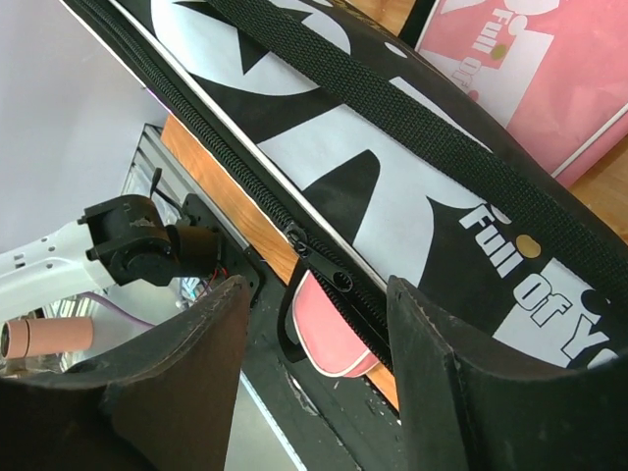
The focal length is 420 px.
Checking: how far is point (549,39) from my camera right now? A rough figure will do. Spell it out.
twenty-six centimetres
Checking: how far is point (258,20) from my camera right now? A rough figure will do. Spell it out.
nineteen centimetres
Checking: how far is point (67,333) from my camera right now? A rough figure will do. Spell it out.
seventy-seven centimetres
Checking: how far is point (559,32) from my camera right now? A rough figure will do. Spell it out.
twenty-six centimetres
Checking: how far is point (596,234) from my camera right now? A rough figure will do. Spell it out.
seventeen centimetres
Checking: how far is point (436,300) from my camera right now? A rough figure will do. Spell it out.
sixteen centimetres
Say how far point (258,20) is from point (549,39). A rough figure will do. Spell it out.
nineteen centimetres
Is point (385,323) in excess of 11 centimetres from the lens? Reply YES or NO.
YES
